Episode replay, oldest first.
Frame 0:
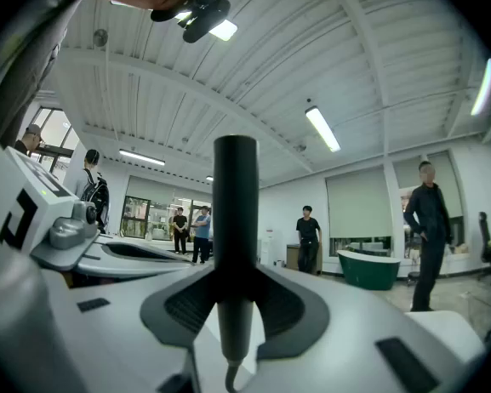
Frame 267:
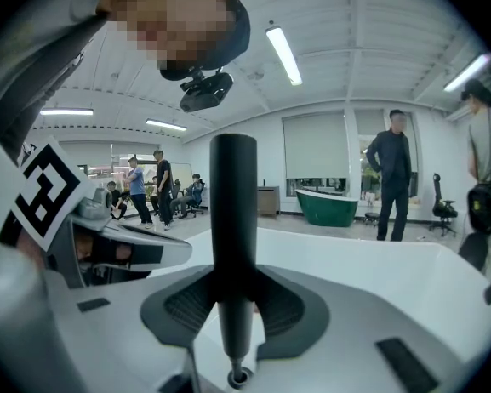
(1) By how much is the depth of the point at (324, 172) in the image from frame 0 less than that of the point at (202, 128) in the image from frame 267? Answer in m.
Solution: 0.65 metres.
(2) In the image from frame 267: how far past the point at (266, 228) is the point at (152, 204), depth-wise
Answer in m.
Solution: 0.91 metres.
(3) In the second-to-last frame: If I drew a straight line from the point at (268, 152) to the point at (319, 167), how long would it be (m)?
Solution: 1.43 metres.
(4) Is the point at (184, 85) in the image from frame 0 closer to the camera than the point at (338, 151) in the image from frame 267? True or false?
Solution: True.
